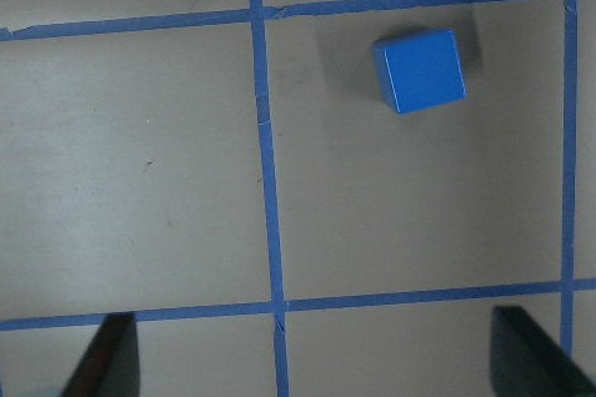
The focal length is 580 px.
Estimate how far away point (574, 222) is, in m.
0.466
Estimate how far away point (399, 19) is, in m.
0.440
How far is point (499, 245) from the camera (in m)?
0.470
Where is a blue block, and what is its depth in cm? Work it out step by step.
Pixel: (419, 69)
Edges: (379, 80), (458, 61)
Size in the image = sqrt((458 - 379)**2 + (80 - 61)**2) = 81 px
Real size ~ 5.5 cm
Distance = focal length * real size / size in the image = 580 * 5.5 / 81 = 39.4 cm
